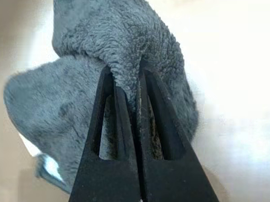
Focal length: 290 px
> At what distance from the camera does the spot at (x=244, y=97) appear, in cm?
17.6 cm.
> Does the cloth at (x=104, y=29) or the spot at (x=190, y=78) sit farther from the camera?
The spot at (x=190, y=78).
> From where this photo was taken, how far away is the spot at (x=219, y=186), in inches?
7.0 in.
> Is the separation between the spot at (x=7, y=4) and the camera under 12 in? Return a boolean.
True
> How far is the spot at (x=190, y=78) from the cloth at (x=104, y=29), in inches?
2.6 in.
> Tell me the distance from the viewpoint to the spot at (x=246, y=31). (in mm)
176 mm.
